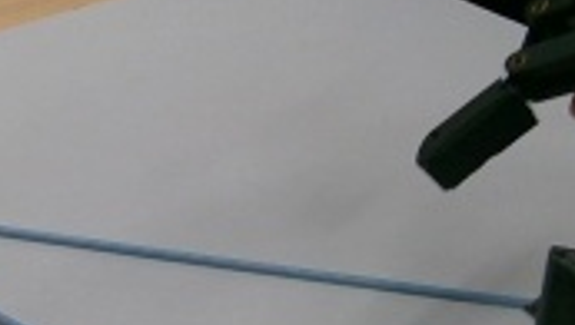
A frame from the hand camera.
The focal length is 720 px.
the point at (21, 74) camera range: 43.4 cm
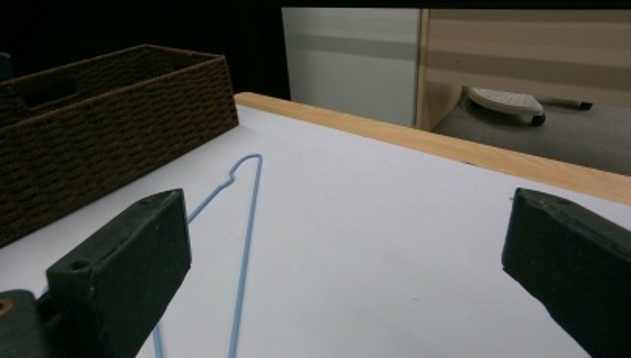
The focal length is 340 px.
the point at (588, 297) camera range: 7.0 cm
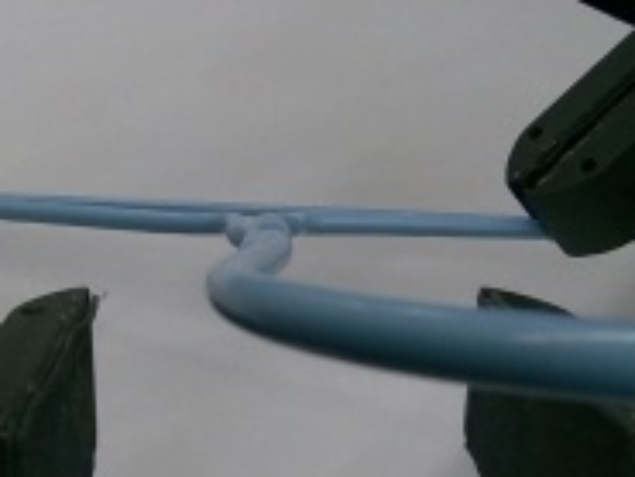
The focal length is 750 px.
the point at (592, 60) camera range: 44.7 cm
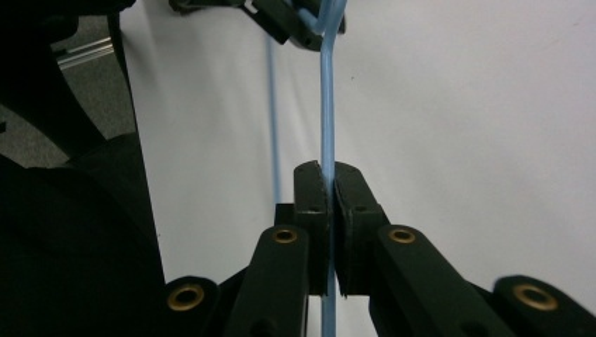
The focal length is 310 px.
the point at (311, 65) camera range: 28.1 cm
